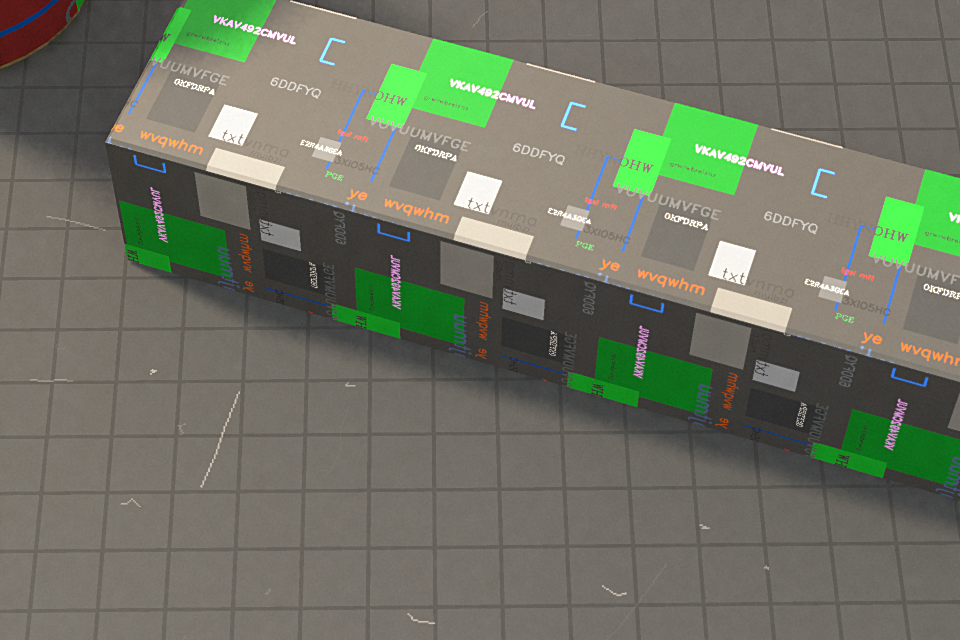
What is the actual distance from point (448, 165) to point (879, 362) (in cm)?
9.3

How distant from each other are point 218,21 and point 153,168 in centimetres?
3.6

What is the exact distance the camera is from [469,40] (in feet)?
1.755

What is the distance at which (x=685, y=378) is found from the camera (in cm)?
46.5

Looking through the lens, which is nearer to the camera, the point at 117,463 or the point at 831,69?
the point at 117,463

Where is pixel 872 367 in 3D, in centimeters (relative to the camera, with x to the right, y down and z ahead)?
(7.4, 0.9, 44.2)

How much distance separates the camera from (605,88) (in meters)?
0.473

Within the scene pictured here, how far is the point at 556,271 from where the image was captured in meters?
0.450

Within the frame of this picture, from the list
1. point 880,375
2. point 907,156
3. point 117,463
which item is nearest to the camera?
point 880,375

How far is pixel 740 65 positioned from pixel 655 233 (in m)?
0.092

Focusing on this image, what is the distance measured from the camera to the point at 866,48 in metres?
0.535

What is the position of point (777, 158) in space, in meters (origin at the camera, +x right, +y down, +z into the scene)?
(0.059, -0.032, 0.464)

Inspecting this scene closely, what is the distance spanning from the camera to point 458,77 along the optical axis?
474 mm

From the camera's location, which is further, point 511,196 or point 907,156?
point 907,156

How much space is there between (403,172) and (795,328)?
0.083m

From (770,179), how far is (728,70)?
7.6cm

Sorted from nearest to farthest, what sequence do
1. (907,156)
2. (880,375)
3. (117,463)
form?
(880,375) < (117,463) < (907,156)

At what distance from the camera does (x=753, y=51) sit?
53.4 cm

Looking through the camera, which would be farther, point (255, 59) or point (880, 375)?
point (255, 59)

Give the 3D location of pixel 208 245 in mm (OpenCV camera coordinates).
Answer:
(-56, -15, 483)

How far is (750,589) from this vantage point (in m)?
0.458

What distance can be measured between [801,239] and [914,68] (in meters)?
0.097

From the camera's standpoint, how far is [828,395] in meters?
0.454
